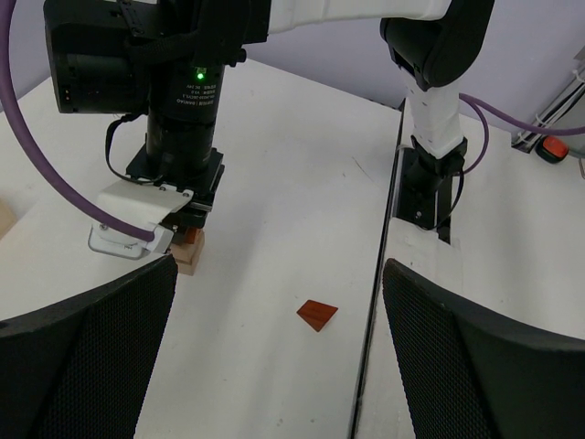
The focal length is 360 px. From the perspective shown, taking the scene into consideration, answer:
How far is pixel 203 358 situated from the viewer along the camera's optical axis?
1.484 feet

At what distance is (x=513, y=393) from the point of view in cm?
6.0

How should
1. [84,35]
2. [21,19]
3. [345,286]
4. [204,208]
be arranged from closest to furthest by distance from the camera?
[84,35] → [204,208] → [345,286] → [21,19]

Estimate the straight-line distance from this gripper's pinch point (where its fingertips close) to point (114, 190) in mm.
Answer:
183

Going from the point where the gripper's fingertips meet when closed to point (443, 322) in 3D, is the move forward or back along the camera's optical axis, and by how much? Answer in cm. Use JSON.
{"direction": "back", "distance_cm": 6.1}

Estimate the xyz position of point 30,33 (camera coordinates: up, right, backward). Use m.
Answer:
(0.335, -0.464, -0.630)

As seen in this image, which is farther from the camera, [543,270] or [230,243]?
[543,270]

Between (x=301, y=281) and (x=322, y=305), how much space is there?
0.049m

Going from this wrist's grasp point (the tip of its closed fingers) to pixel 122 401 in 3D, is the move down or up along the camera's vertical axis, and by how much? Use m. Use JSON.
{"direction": "down", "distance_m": 0.035}

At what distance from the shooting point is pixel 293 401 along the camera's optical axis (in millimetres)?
444

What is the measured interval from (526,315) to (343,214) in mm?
348

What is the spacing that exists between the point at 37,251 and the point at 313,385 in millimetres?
417

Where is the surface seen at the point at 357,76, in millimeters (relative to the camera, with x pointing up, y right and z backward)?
(351, 161, -860)

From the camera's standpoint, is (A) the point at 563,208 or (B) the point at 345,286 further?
(A) the point at 563,208

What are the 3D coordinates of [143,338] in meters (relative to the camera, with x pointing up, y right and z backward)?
(-0.039, -0.049, -0.118)

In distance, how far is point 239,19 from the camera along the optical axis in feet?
0.741

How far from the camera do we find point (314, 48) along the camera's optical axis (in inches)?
32.82

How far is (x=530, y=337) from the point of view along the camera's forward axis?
6.9 cm

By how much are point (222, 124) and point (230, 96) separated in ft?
0.303

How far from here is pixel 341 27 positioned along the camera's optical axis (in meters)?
0.786

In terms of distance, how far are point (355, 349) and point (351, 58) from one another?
25.71 inches

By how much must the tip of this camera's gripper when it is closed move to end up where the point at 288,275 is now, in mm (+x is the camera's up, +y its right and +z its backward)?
(-64, 2, -393)

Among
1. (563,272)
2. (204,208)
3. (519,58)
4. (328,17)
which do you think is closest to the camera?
(328,17)

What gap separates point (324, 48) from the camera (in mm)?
828

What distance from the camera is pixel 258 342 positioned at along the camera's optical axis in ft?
1.564

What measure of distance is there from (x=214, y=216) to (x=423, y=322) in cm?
50.4

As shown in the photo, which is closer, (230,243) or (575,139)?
(230,243)
